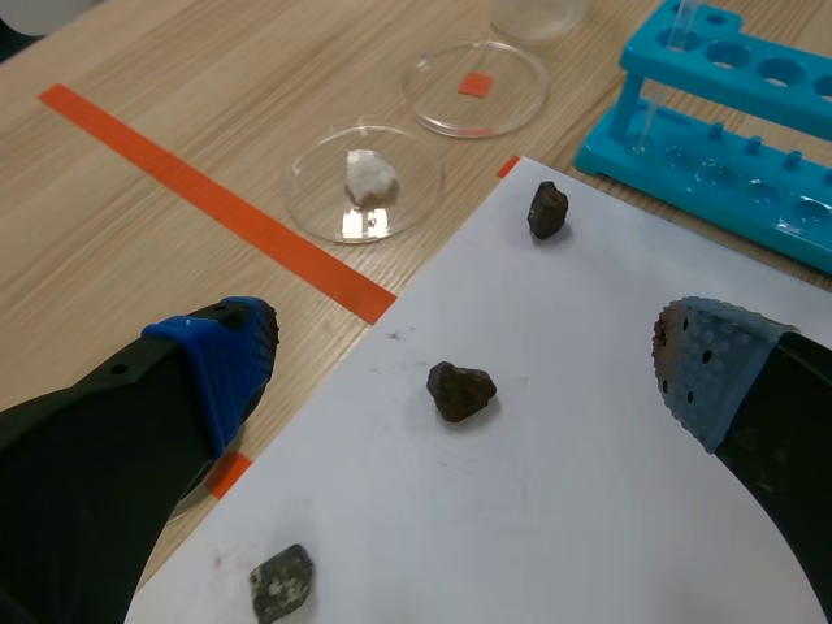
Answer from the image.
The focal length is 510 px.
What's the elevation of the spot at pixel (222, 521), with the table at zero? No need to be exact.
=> 0 cm
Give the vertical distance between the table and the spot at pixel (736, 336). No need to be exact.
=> 13 cm
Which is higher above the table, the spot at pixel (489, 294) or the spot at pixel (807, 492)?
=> The spot at pixel (807, 492)
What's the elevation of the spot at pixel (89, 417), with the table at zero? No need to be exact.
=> 15 cm
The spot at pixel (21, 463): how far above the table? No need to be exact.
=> 16 cm
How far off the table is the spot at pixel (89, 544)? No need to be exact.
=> 14 cm
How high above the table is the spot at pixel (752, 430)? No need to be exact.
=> 13 cm
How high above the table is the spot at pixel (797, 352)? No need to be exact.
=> 14 cm
